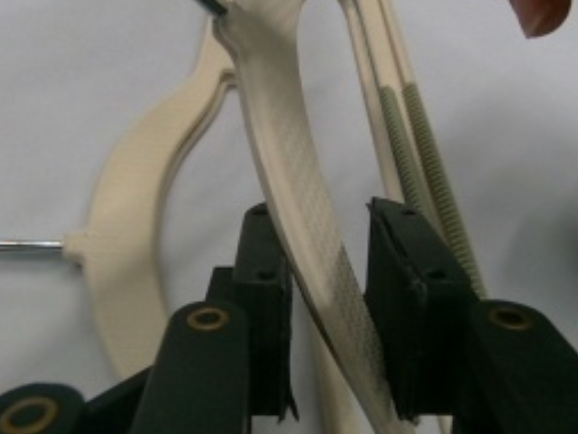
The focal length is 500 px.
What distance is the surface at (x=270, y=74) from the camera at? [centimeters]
The camera is 7.9cm from the surface at (x=270, y=74).

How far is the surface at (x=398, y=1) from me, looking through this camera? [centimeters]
Around 25.2cm.

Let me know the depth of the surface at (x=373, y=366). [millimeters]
The camera is 87mm from the surface at (x=373, y=366).

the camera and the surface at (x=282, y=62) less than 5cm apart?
No

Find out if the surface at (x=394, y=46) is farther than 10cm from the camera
Yes

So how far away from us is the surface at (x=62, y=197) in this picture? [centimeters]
14.3cm.

